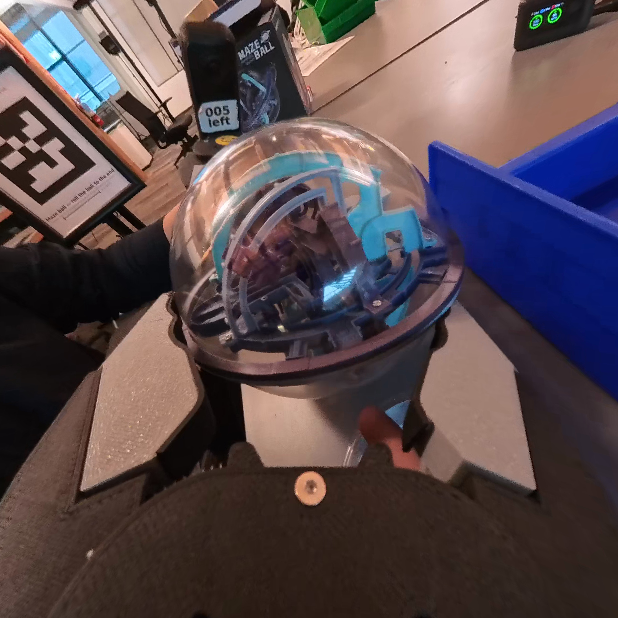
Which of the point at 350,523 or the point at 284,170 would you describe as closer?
the point at 350,523

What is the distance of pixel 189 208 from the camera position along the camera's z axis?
0.123m

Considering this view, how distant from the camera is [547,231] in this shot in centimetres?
10.9

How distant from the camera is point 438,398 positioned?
0.072m

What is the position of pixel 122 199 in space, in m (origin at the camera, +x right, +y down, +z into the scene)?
(-0.462, -0.273, 0.648)

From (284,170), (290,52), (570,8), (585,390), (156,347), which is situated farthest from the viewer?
(290,52)

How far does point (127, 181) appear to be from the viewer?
0.642 meters

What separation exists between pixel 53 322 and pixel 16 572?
1.377 ft

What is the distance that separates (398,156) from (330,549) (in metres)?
0.138

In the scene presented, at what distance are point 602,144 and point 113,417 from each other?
31.1 centimetres

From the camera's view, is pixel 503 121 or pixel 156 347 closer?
pixel 156 347

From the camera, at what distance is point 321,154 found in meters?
0.115

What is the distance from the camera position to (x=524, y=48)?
0.360m

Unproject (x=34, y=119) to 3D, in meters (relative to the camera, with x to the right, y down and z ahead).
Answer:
(-0.575, -0.397, 0.549)

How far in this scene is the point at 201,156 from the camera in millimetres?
250

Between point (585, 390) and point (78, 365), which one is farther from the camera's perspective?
point (78, 365)

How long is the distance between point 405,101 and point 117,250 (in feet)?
1.650

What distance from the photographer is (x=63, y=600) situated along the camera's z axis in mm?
38

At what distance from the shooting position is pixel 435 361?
0.277 feet

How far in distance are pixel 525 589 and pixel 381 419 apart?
12.6cm

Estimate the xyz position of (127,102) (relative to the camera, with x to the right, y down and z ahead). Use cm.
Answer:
(-237.1, -270.7, 342.7)

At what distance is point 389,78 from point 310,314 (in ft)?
2.057

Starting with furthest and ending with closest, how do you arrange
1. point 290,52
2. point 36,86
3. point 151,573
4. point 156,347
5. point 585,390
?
point 36,86 → point 290,52 → point 585,390 → point 156,347 → point 151,573
